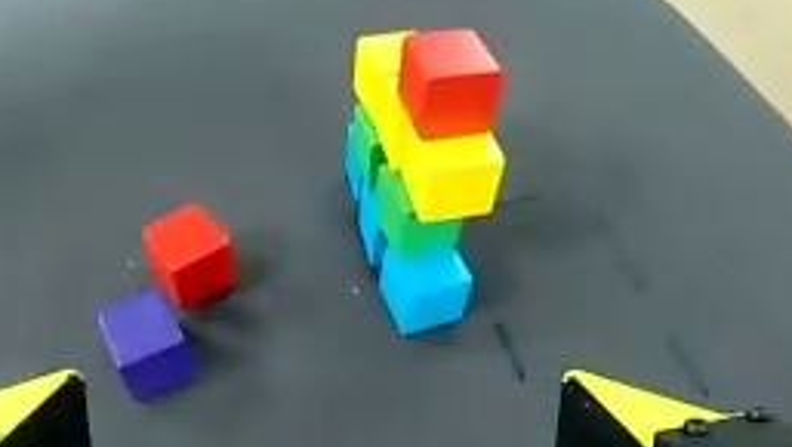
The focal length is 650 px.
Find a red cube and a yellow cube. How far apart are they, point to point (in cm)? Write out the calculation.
Red cube: pixel (192, 260), depth ≈ 27.1 cm
Yellow cube: pixel (454, 177), depth ≈ 23.9 cm
Gap in the image plane ≈ 11.2 cm
Depth gap = 27.1 - 23.9 = 3.2 cm
Distance = √(gap in the image plane² + depth gap²) = √(11.2² + 3.2²) = 11.6 cm
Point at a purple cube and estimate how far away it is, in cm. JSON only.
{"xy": [152, 352], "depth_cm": 23.6}
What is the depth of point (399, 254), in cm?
27.4
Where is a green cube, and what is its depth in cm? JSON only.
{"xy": [411, 235], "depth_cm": 26.6}
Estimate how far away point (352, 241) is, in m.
0.322
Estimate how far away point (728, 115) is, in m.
0.413
